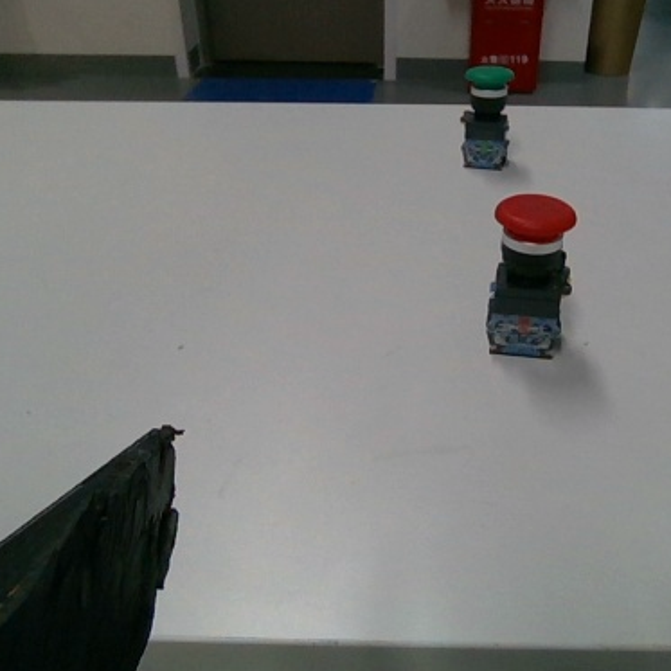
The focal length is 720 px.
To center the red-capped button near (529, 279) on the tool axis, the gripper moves 2 in right and 4 in down.
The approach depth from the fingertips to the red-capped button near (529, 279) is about 9 in.
